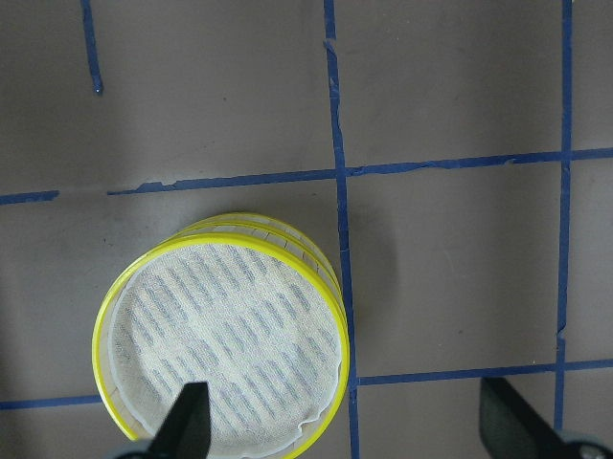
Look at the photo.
Camera-to-surface at (538, 120) range? Measure in centimetres. A rough figure will do. Don't use digits. Forty-five centimetres.
Is the surface at (482, 98) more distant from the camera than 99 centimetres? Yes or no? No.
I need the actual distance from the surface at (588, 200) to the surface at (199, 245), not the on-screen one. Measure in centimetres. A rough figure will do. Don't use digits. Forty centimetres.
At what distance from the camera does the surface at (588, 200) appear? Measure in centimetres. A rough figure will do. Don't use digits. Forty-seven centimetres.
Tell me the distance from the camera to the surface at (199, 245). Measure in centimetres. A rough figure will do. Don't use digits. Thirty-nine centimetres.
